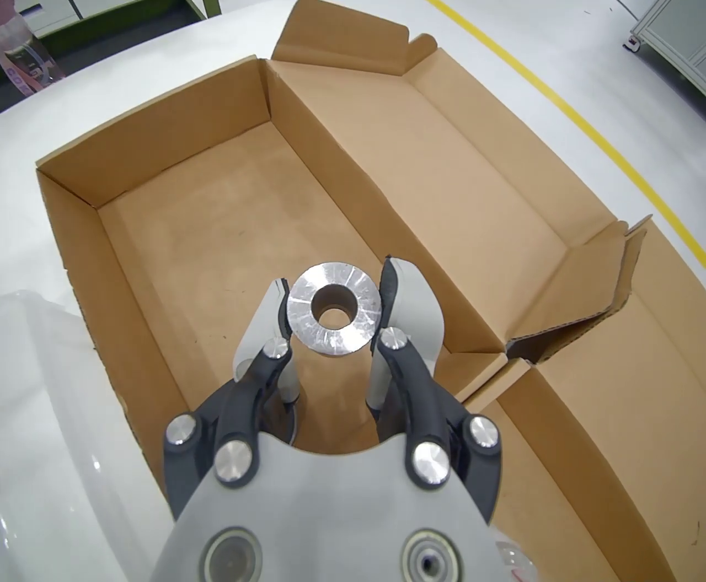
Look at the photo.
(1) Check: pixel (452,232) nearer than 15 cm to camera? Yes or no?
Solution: no
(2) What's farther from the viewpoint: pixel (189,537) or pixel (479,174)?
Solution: pixel (479,174)
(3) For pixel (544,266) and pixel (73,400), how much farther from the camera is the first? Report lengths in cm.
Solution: 10.3 cm
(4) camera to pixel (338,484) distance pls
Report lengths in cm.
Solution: 5.4 cm
